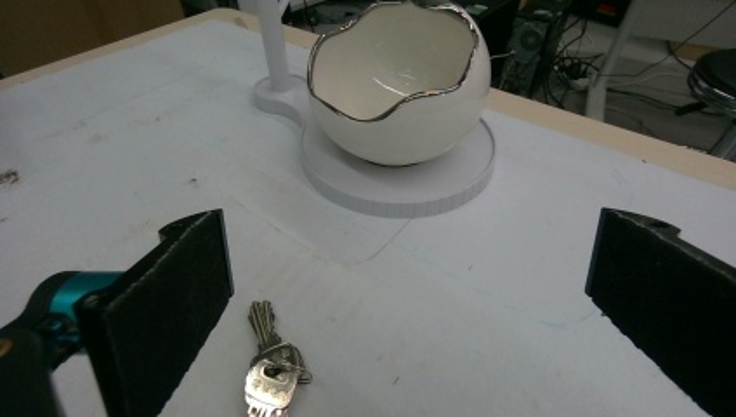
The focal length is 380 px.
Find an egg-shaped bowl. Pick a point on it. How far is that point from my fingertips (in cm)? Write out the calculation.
Where the fingertips would meet: at (397, 230), depth ≈ 11.2 cm
Egg-shaped bowl: at (400, 82), depth ≈ 32.6 cm
Ahead = object depth − fingertip depth = 32.6 − 11.2 = 21.4 cm
Right of the fingertips ≈ 1.9 cm
Down from the fingertips ≈ -11.5 cm
Straight-line distance = √(ahead² + right² + down²) = √(21.4² + 1.9² + (-11.5)²) = 24.4 cm
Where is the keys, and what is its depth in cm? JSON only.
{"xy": [268, 370], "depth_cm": 19.1}
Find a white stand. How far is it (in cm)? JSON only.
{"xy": [408, 186], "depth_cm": 28.1}
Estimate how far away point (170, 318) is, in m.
0.069
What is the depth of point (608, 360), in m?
0.204
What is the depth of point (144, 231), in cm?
26.9
